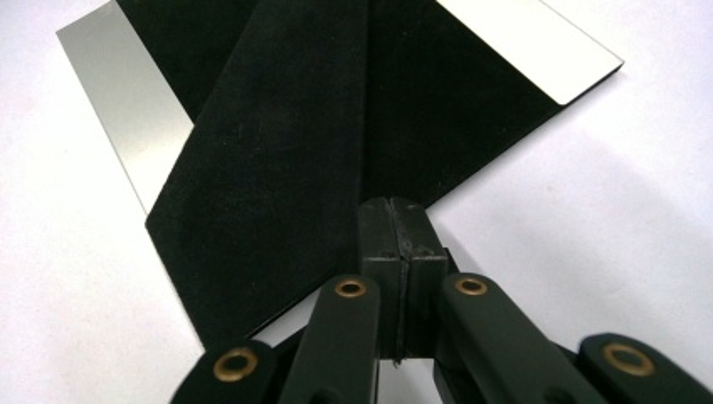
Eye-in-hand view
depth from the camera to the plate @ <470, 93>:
12.9 centimeters
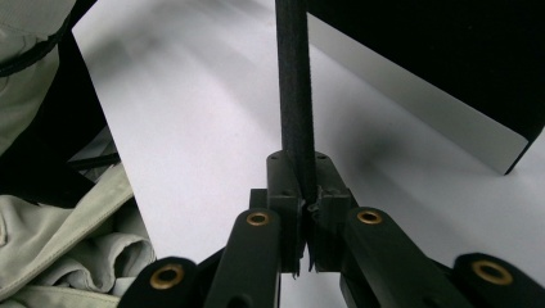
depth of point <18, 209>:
27.6 centimeters
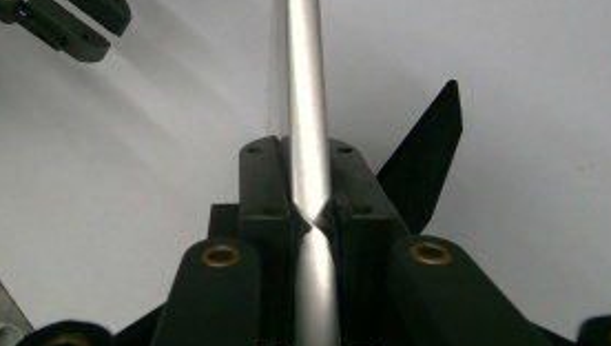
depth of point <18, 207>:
27.5 centimeters
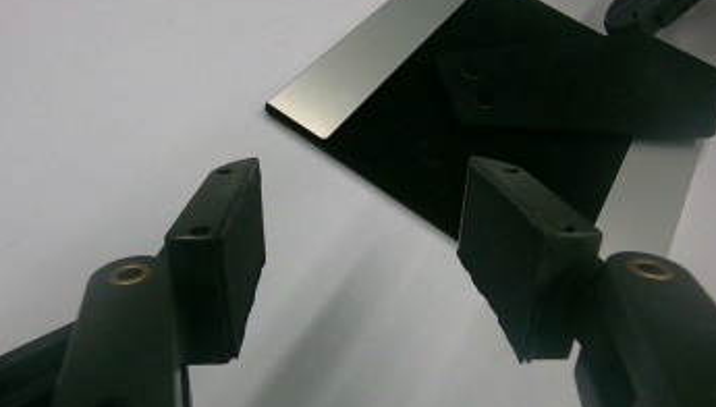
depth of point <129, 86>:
17.5 centimeters
